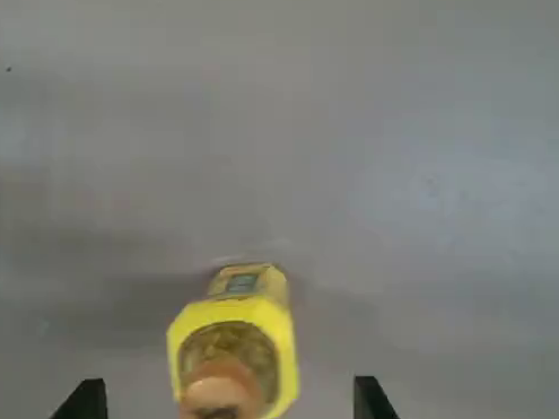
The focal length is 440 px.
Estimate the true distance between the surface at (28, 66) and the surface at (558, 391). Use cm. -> It's about 52.3 centimetres.
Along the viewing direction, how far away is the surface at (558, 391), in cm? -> Depth: 36.6 centimetres.
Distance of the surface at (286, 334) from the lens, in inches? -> The depth is 8.8 inches.
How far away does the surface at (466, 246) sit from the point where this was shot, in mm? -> It's roughly 367 millimetres from the lens.
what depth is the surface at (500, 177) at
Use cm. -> 36.9 centimetres.
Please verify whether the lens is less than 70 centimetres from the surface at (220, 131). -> yes
